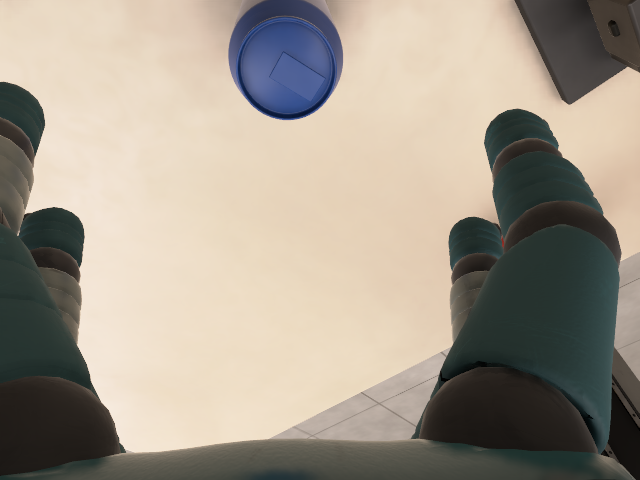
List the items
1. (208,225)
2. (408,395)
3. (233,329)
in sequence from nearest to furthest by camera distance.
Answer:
(208,225) < (233,329) < (408,395)

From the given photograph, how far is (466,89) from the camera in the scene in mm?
339

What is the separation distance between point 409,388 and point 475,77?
197.9cm

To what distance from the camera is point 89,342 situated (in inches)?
19.73

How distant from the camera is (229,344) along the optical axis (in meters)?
0.52

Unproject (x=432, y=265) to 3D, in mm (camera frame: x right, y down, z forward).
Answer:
(122, 28, 462)

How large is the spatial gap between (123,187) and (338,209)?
193 mm

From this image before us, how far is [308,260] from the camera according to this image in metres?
0.44

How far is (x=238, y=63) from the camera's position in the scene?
199mm

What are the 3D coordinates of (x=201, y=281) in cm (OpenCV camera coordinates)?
(-12.5, 4.4, 45.2)

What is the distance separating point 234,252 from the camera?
429mm

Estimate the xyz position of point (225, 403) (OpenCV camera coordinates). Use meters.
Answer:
(-0.134, 0.233, 0.608)

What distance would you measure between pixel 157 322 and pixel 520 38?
448 mm

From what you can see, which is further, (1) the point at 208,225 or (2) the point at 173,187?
(1) the point at 208,225

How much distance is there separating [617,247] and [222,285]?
1.368ft

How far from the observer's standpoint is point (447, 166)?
1.258ft

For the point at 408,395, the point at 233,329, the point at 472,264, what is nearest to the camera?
the point at 472,264

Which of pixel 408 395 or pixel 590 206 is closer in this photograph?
pixel 590 206

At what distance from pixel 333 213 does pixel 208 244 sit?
127mm

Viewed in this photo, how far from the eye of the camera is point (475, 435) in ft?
0.15

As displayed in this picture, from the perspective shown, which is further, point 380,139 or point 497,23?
point 380,139

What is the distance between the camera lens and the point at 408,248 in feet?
1.46

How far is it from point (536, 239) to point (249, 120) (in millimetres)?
303
